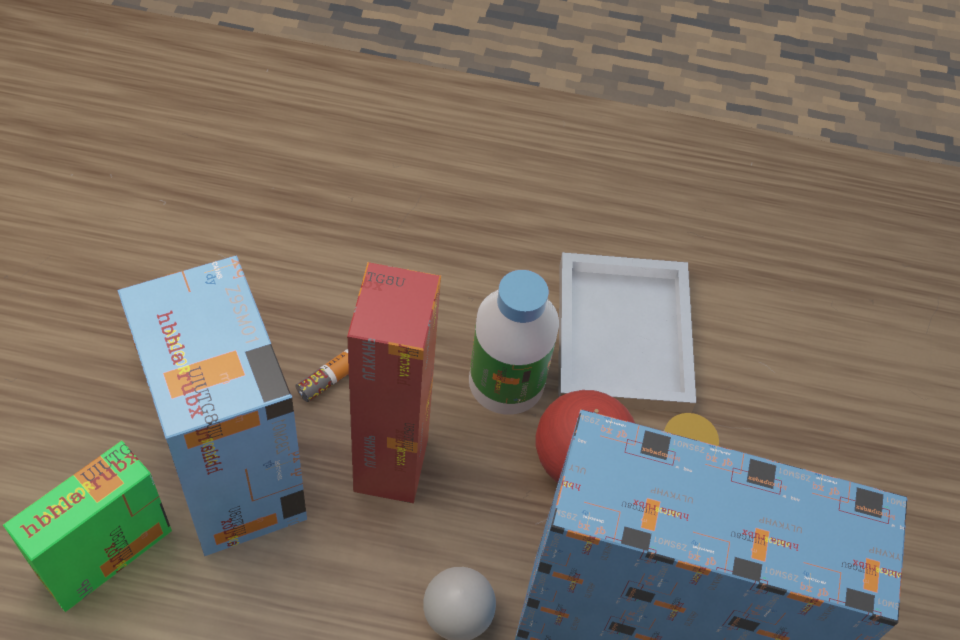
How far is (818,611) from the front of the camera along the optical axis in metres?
0.546

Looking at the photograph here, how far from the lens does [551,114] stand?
3.100 feet

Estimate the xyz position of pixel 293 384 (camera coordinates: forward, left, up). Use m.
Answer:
(0.798, 0.125, -0.043)

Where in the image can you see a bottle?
(513, 344)

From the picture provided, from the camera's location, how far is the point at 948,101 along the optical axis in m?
2.067

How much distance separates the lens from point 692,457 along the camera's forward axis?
0.570 metres

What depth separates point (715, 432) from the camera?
649 millimetres

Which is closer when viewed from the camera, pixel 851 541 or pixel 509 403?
pixel 851 541

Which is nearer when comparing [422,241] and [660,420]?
[660,420]

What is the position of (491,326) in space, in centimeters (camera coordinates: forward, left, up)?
(73.2, -0.7, -0.4)

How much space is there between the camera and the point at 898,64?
6.913 ft

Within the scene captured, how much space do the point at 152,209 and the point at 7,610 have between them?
0.993 feet

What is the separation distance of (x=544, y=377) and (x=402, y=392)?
0.163 m

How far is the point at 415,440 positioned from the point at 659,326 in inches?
9.28

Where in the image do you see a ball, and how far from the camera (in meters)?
(459, 603), 0.682 meters

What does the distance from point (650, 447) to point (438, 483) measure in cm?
22.8

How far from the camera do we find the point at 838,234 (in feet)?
2.956

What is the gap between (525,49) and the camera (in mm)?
2060

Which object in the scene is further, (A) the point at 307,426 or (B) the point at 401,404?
(A) the point at 307,426
